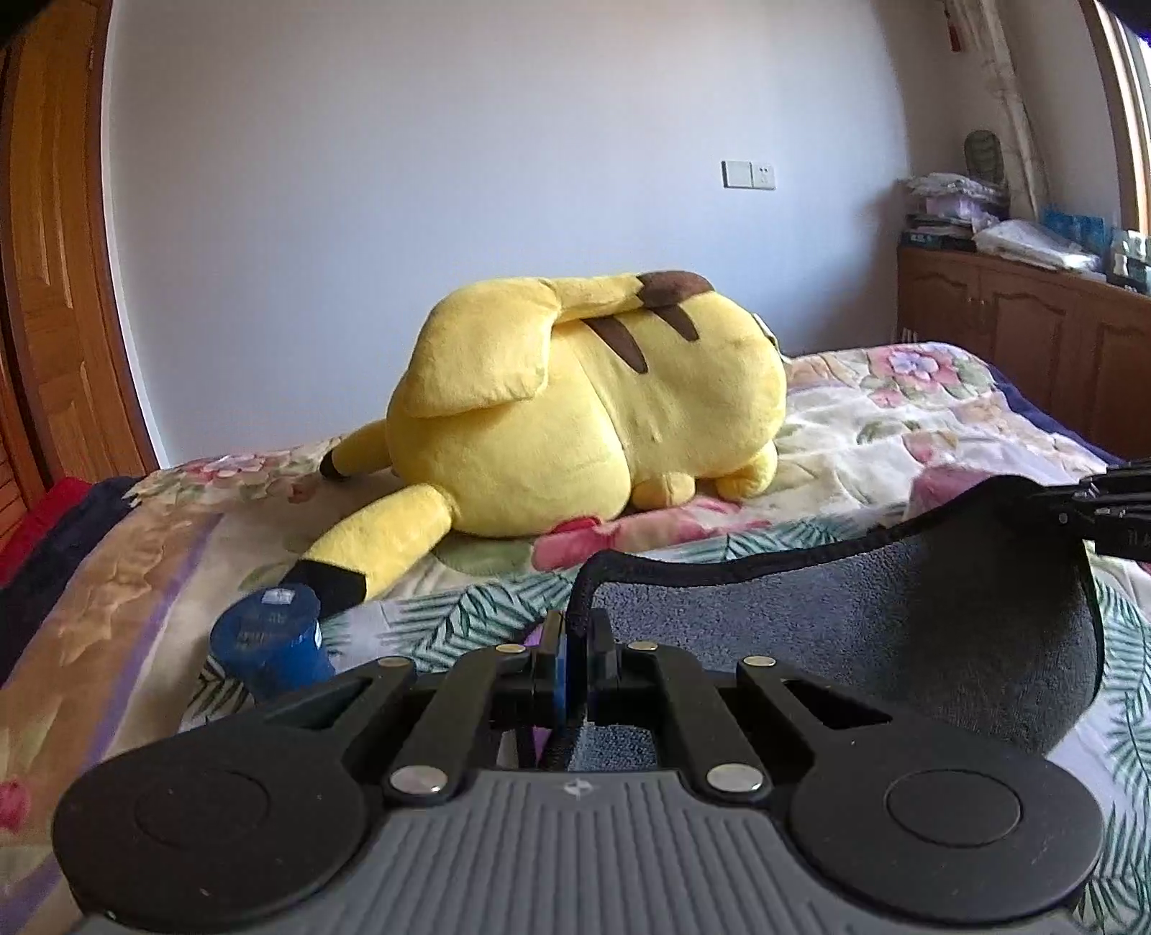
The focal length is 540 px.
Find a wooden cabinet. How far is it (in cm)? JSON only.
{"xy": [1029, 345], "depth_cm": 101.5}
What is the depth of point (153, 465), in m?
1.252
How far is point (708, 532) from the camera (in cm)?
44.5
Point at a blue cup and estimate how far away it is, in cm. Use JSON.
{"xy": [269, 639], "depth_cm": 23.4}
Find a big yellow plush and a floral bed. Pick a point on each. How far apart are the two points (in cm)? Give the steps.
Big yellow plush: pixel (590, 410), depth ~ 44.6 cm
Floral bed: pixel (898, 425), depth ~ 61.2 cm
Offset across the image ~ 41.0 cm
Depth offset = 61.2 - 44.6 = 16.6 cm
Total distance = sqrt(offset across the image**2 + depth offset**2) = sqrt(41.0**2 + 16.6**2) = 44.2 cm
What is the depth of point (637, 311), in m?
0.472
